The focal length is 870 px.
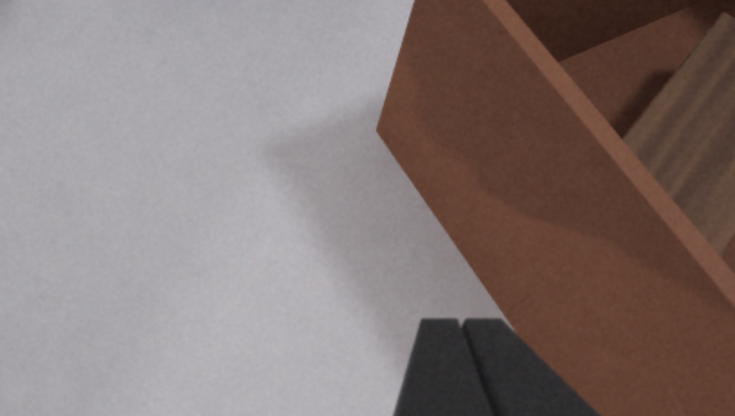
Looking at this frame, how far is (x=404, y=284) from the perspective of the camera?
0.19 meters

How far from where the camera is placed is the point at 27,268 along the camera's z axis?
177mm

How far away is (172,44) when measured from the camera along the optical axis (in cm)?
21.2

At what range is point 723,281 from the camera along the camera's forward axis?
13.0 cm

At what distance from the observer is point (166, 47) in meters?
0.21

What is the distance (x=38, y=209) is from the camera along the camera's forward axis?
184 mm

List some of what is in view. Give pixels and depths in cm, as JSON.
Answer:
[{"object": "block", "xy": [725, 125], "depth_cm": 19.3}]

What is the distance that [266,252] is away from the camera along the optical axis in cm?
18.8

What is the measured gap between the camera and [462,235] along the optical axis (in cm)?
19.2
